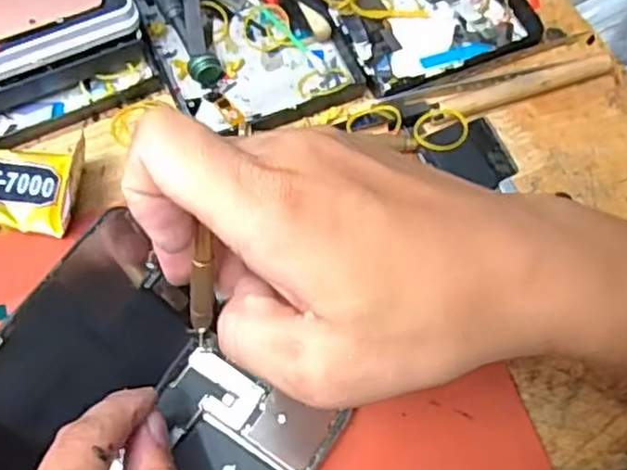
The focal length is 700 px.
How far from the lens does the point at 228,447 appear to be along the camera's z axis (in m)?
0.294

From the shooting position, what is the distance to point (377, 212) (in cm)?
21.0

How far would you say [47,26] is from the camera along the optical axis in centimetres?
34.0

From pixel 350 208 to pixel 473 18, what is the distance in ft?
0.777

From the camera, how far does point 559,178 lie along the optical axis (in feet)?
1.192

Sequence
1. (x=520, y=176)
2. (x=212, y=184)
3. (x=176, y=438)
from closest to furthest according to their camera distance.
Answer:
1. (x=212, y=184)
2. (x=176, y=438)
3. (x=520, y=176)

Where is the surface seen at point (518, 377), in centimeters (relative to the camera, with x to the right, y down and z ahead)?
(9.3, 6.4, 32.0)

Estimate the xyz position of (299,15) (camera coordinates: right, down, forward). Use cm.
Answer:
(-0.8, -12.2, 38.6)

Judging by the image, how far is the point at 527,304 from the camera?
21.4cm

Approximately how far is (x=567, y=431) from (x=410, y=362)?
138 millimetres

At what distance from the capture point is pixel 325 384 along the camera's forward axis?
0.206 metres

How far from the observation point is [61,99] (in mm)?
373

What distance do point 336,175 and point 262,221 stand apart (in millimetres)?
28

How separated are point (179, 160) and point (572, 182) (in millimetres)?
234

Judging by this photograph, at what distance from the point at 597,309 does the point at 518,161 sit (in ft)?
0.547

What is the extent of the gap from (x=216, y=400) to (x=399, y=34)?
0.747ft

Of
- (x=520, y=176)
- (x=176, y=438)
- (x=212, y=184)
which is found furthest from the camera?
(x=520, y=176)

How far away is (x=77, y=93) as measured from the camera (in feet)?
1.221

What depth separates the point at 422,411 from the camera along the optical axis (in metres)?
0.310

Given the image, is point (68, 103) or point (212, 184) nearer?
point (212, 184)

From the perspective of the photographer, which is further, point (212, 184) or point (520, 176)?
point (520, 176)

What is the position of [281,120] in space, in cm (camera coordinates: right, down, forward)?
(-1.7, -6.0, 36.8)
